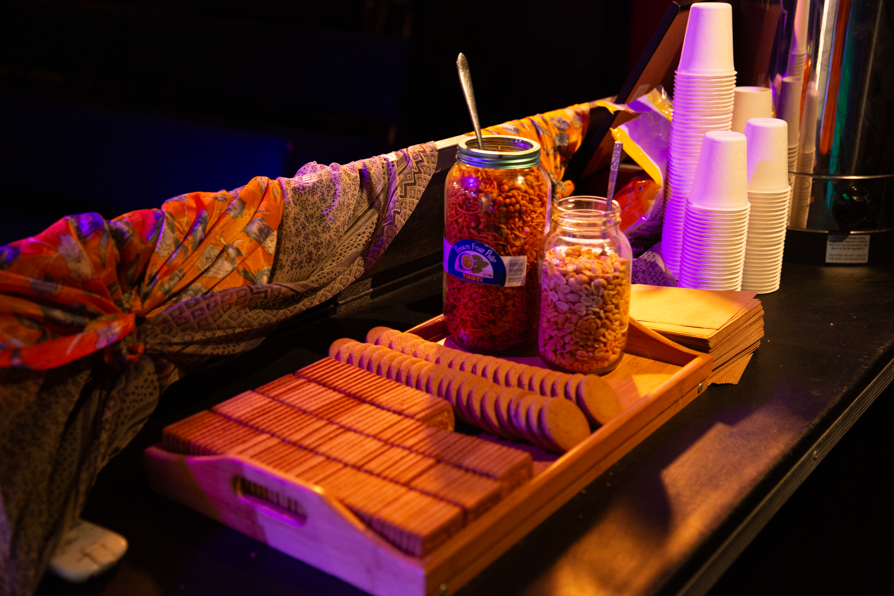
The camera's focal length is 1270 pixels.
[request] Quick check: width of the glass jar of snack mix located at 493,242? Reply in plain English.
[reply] The glass jar of snack mix located at 493,242 has a width of 0.11m.
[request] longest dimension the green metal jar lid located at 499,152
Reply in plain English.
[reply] The actual length of the green metal jar lid located at 499,152 is close to 0.10m.
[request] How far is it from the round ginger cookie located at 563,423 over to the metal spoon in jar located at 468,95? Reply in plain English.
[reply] From the round ginger cookie located at 563,423 to the metal spoon in jar located at 468,95 it is 0.41m.
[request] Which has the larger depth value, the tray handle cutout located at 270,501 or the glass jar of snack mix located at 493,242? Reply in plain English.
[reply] Ranking the tray handle cutout located at 270,501 and the glass jar of snack mix located at 493,242 by depth, the farther comes out as the glass jar of snack mix.
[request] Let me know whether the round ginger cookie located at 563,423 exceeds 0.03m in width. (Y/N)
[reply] Y.
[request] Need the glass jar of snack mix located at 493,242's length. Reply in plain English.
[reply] Lengthwise, the glass jar of snack mix located at 493,242 comes in at around 0.25m.
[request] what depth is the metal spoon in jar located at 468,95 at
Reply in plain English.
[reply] Seen from the camera, the metal spoon in jar located at 468,95 lies at a depth of 1.47m.
